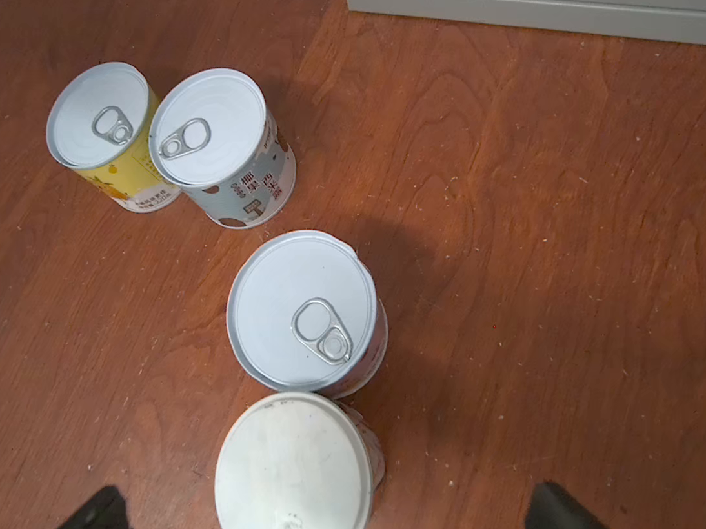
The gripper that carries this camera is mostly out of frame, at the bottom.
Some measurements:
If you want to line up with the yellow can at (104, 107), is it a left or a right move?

Going by the photo, left.

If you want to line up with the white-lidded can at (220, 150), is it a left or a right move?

Going by the photo, left.

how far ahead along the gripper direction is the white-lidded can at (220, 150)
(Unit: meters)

0.189 m more.

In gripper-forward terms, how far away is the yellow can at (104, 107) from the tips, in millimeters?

The yellow can at (104, 107) is 233 mm ahead.

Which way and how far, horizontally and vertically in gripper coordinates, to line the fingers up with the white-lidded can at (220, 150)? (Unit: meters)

You'd move 0.058 m left and 0.028 m up.

